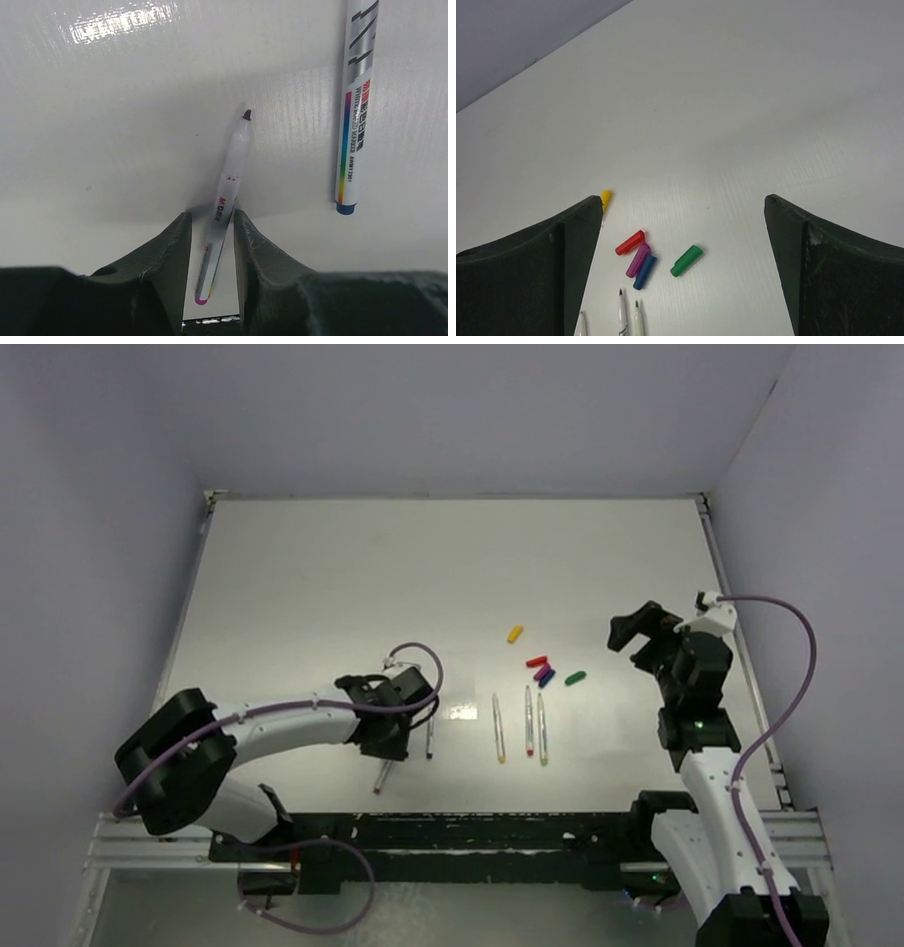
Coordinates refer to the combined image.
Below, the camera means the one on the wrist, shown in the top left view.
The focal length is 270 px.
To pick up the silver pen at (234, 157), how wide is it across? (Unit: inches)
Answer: 0.4 inches
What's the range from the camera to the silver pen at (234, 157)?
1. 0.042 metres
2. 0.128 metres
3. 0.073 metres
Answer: 2
